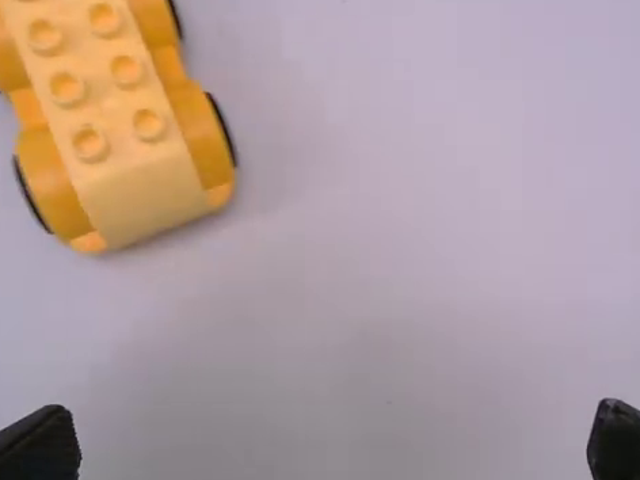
1. Length of the straight line joining pixel (x=468, y=11) and pixel (x=21, y=16)?
Options: 3.3 in | 6.3 in | 12.1 in
6.3 in
2. What distance separates pixel (x=374, y=280) from the camera?
Options: 1.6 in | 2.6 in | 4.5 in | 7.5 in
7.5 in
3. Compute the depth of pixel (x=21, y=16) in camera coordinates.
Options: 3.9 in | 5.5 in | 7.8 in
5.5 in
4. What distance is pixel (x=132, y=429) from the camera at?
Options: 6.7 in | 4.2 in | 10.6 in | 2.7 in
6.7 in
